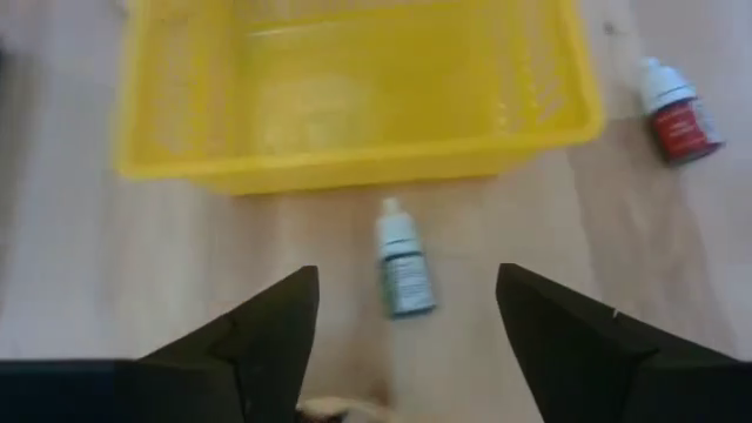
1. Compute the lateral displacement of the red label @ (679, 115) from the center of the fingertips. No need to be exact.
Close to 0.11m right.
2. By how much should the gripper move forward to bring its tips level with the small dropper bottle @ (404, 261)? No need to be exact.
0.05m along the approach axis.
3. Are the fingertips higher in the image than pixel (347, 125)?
No.
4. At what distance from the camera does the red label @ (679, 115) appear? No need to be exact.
0.16m from the camera.
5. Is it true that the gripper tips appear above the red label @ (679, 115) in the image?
No.
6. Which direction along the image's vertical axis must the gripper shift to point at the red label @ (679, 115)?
Up, in the image.
